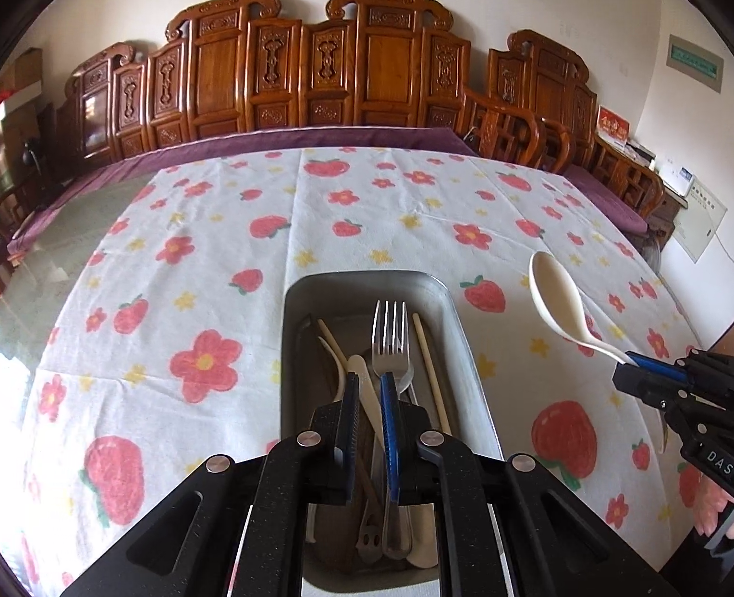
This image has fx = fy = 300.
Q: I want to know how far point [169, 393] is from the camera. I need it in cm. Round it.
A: 20cm or so.
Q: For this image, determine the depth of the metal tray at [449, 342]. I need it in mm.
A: 215mm, roughly.
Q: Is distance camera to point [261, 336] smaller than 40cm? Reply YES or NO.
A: YES
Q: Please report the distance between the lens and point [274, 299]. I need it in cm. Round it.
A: 28cm.
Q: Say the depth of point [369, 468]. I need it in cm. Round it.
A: Close to 18cm.
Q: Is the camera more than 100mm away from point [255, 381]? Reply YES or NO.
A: YES
